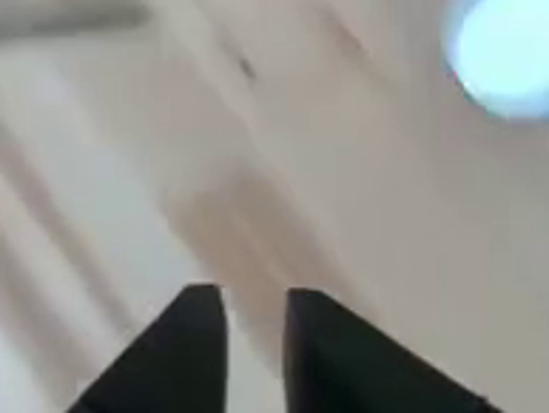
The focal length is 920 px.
> Quick one: depth of pixel (95, 112) in millimeters? Format: JSON
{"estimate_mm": 318}
> Quick one: depth of the round white cap at (527, 35) in millimeters? Format: JSON
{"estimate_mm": 181}
> Quick one: depth of pixel (109, 12) in millimeters? Format: JSON
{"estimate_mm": 308}
> Quick one: depth of pixel (510, 374) in millimeters? Format: JSON
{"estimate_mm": 299}
> Quick one: depth of pixel (524, 306) in millimeters? Format: JSON
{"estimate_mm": 293}
> Quick one: depth of pixel (200, 175) in millimeters? Format: JSON
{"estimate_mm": 312}
> How far back is pixel (217, 226) relative to pixel (172, 346), as seen by the camera in millimeters? Format: JSON
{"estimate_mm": 228}
> How far do you reckon pixel (109, 12) is from the round white cap at (527, 35) in millimeters? Format: JSON
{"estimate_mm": 168}
